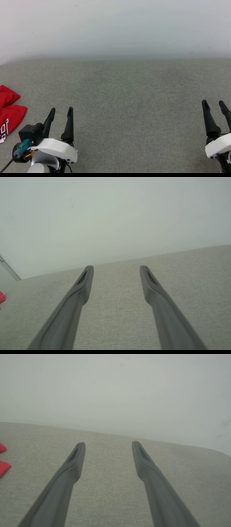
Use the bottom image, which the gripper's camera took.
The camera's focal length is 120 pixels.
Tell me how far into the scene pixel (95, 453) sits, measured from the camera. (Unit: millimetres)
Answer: Roughly 334 mm.
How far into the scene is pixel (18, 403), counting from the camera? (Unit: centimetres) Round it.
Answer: Roughly 51 cm from the viewpoint.
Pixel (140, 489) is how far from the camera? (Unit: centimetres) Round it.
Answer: Around 26 cm.
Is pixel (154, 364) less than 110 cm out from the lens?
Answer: Yes.
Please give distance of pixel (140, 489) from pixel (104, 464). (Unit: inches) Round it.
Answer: That's roughly 4 in.
